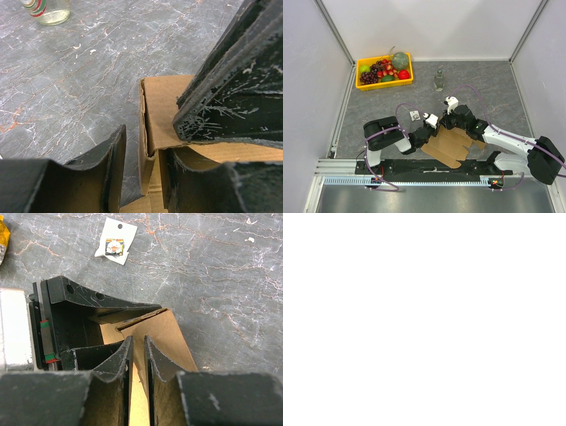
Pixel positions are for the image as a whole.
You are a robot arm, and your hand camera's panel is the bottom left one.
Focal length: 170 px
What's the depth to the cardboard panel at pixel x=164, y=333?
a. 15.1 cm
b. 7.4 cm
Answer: a. 15.1 cm
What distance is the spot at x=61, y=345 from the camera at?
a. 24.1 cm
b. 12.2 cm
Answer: b. 12.2 cm
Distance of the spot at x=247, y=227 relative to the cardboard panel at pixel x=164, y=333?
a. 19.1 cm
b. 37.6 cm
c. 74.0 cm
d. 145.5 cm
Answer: a. 19.1 cm
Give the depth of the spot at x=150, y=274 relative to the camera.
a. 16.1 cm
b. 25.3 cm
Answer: b. 25.3 cm
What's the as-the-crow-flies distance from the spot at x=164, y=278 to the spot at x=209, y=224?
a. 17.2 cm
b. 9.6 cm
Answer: b. 9.6 cm
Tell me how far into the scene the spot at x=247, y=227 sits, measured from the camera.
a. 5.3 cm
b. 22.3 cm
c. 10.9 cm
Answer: b. 22.3 cm
